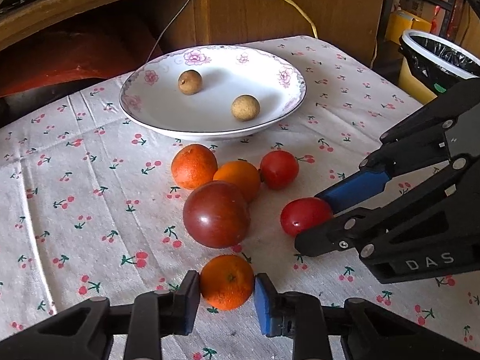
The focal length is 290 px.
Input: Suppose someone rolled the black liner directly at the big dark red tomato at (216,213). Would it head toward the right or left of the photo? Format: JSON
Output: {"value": "left"}
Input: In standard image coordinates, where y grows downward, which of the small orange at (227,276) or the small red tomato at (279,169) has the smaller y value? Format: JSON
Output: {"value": "the small red tomato"}
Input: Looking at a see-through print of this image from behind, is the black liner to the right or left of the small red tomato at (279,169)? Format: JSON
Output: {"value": "left"}
